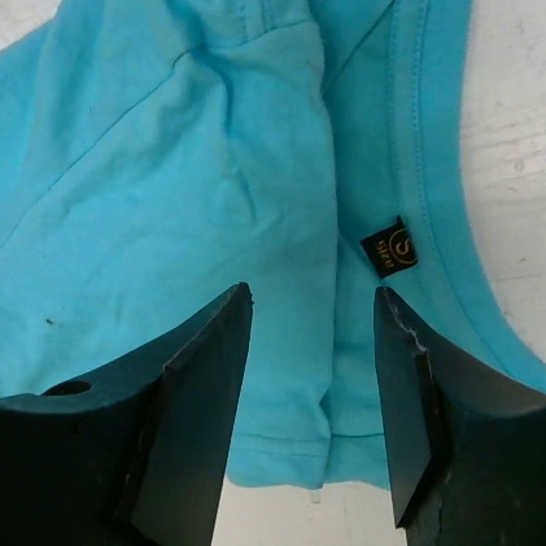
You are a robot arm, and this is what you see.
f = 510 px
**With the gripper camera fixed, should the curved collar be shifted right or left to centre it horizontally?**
left

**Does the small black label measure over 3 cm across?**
no

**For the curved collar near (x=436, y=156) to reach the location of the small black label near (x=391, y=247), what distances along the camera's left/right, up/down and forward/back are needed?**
left by 1 cm, down by 3 cm and forward by 1 cm

